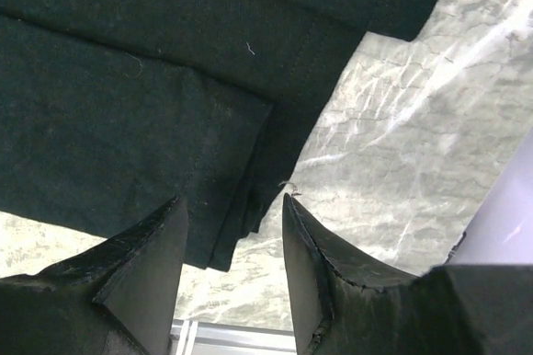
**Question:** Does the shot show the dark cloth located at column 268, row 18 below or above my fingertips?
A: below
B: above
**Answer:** B

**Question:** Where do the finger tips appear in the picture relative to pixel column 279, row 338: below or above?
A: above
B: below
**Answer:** A

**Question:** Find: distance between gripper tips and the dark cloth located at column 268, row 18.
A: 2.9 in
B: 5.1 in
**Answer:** A

